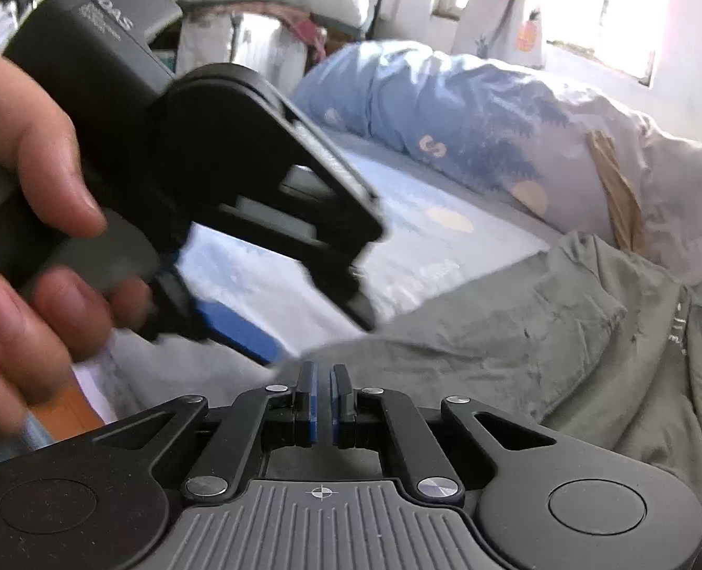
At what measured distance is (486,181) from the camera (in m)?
0.75

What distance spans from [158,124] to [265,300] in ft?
0.72

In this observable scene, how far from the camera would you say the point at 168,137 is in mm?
100

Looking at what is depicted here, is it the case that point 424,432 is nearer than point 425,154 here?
Yes

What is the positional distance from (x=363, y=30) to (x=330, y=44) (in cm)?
20.6

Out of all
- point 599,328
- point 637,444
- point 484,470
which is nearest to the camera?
point 484,470

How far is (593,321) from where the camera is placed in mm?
347

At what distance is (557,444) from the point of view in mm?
66

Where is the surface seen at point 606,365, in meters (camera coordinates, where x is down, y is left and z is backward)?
(0.074, -0.236, -0.301)

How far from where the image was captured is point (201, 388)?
0.23 meters

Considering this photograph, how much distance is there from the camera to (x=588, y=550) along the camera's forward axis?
38 millimetres

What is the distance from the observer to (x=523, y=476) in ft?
0.19

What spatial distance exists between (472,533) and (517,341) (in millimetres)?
290

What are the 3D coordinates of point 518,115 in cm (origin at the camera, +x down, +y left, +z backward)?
(-33.7, -34.2, -69.0)

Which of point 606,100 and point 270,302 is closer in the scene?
point 270,302

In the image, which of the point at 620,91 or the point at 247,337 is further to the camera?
the point at 620,91

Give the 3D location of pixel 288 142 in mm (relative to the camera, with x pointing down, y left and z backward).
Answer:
(-41, 18, -108)

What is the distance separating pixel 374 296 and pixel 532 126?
0.57 meters

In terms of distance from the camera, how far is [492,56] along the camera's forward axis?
1167 mm

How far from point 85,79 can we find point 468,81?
0.85 meters

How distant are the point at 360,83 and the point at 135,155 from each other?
883 millimetres

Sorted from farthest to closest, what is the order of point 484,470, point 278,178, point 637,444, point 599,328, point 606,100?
1. point 606,100
2. point 599,328
3. point 637,444
4. point 278,178
5. point 484,470

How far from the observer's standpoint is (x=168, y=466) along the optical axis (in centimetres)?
6.3
